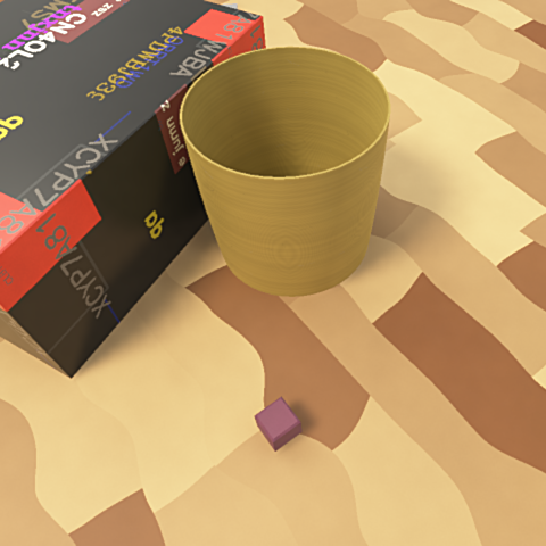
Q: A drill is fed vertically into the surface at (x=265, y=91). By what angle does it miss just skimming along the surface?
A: Roughly 1 deg
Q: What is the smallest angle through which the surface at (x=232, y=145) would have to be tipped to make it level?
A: Roughly 88 deg
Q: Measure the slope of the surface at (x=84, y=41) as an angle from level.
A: Roughly 0 deg
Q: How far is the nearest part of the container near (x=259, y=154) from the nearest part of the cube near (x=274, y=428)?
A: Roughly 7.4 cm
